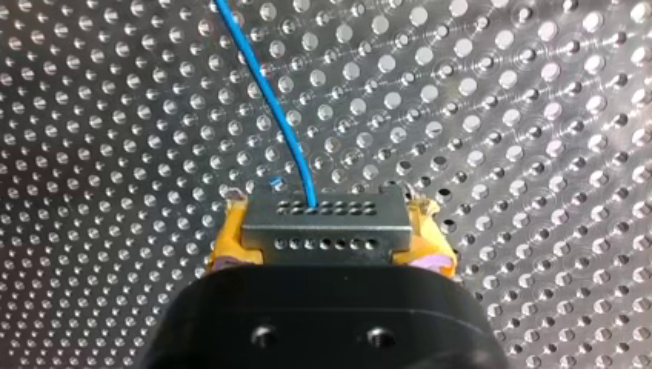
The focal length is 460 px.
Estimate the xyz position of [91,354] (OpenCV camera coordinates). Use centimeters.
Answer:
(-20.6, 13.7, 40.6)

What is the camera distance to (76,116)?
319mm

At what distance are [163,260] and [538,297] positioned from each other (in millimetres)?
261

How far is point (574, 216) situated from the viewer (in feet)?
0.841

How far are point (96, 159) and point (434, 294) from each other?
308mm

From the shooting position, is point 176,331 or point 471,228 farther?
point 471,228

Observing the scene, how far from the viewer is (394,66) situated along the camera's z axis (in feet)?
0.827

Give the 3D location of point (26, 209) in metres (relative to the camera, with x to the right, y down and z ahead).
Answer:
(-0.235, 0.010, 0.363)

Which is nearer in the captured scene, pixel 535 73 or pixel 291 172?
pixel 535 73

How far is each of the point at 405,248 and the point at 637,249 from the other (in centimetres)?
20.6

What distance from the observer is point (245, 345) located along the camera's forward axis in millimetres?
73

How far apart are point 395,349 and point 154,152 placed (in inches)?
10.95

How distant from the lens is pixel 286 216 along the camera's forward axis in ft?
0.395

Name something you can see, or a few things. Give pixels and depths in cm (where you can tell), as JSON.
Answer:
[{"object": "blue cable", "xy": [269, 99]}, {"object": "grey connector", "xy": [326, 223], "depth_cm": 11.6}]

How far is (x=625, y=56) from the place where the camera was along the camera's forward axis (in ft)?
0.734

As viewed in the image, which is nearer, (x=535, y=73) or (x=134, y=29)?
(x=535, y=73)

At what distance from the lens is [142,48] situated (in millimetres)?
289

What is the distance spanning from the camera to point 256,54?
270 millimetres
